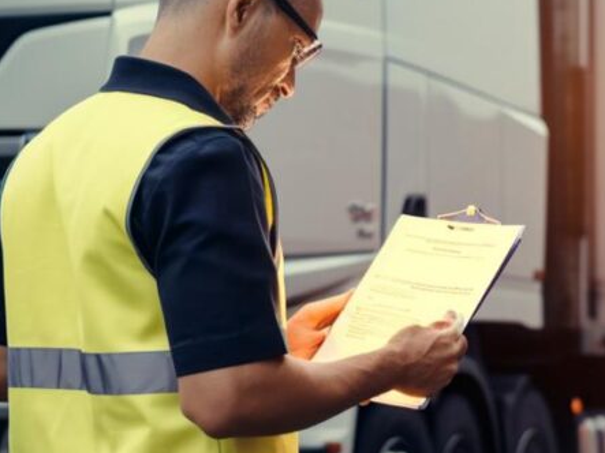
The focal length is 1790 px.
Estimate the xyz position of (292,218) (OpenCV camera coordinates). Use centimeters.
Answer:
(-3, -3, 626)

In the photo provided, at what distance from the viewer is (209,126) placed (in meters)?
2.18

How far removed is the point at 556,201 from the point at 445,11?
6.95ft

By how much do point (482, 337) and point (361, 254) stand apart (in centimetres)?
199

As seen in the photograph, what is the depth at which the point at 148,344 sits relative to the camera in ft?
7.21

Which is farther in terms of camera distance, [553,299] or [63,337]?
[553,299]

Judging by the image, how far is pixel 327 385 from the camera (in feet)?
7.34

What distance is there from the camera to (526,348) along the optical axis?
9.20 metres

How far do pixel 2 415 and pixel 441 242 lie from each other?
341 centimetres

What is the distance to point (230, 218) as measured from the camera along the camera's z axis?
2120 mm

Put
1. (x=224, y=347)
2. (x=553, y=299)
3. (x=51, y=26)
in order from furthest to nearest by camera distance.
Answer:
(x=553, y=299), (x=51, y=26), (x=224, y=347)

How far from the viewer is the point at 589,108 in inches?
371

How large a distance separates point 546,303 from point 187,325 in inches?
285

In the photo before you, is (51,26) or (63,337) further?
(51,26)

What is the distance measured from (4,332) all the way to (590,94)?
713 centimetres

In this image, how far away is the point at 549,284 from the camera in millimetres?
9269

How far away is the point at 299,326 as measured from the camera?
271 cm

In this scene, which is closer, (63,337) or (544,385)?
(63,337)

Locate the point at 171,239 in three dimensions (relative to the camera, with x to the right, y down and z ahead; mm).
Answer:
(-154, 15, 2127)

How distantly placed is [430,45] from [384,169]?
0.70 m

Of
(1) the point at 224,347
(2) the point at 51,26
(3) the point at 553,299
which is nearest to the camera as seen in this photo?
(1) the point at 224,347

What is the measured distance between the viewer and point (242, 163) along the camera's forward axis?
2.17m

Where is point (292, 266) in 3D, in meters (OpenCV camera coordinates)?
(-0.03, 0.14, 6.24)
